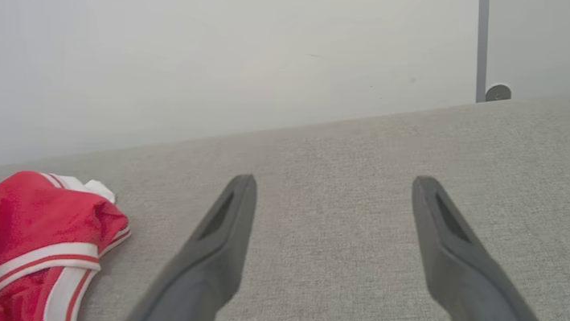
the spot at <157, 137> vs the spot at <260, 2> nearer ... spot at <260, 2>
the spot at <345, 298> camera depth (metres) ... 0.234
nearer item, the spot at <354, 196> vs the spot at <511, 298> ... spot at <511, 298>
